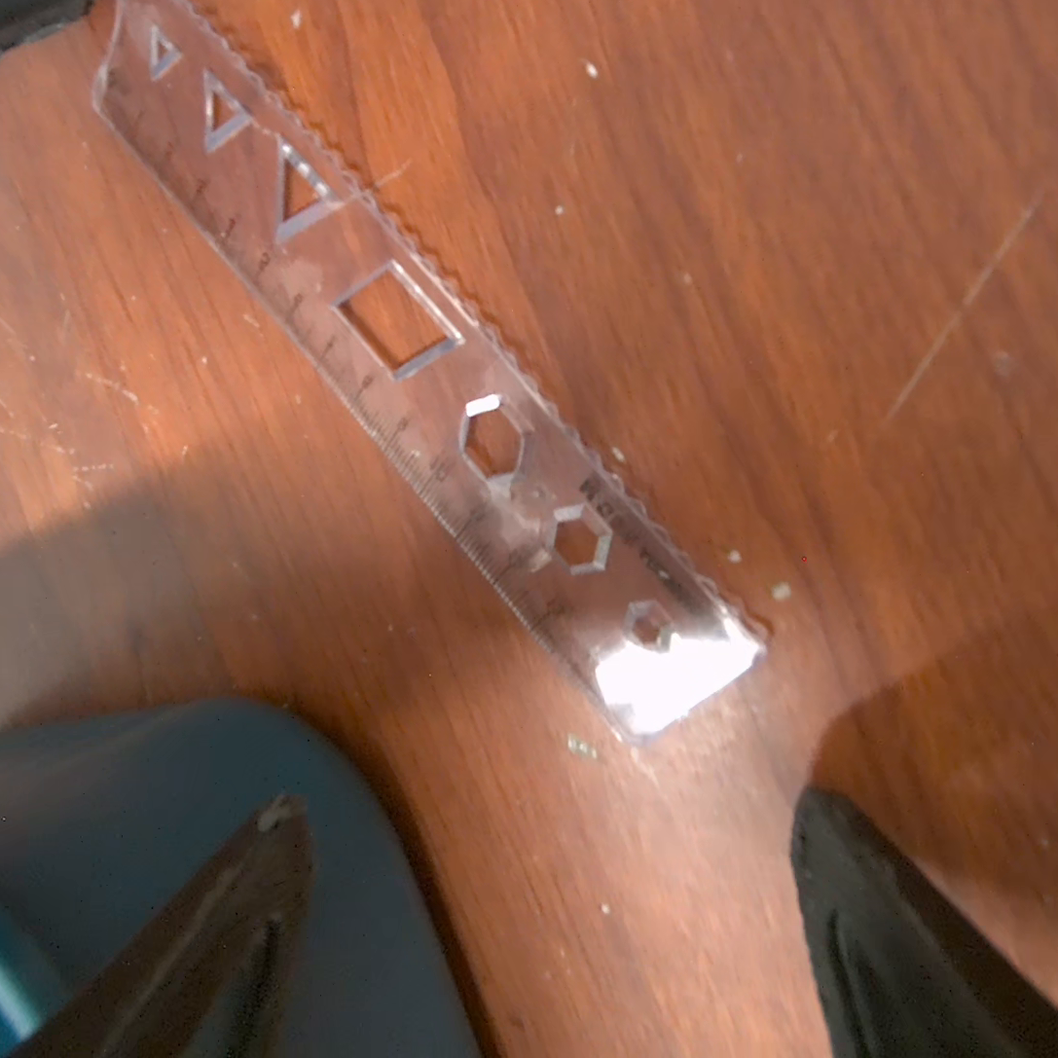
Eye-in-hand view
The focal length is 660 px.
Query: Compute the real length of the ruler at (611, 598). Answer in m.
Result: Maybe 0.160 metres.
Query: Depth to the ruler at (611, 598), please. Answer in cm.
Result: That's 10.8 centimetres.
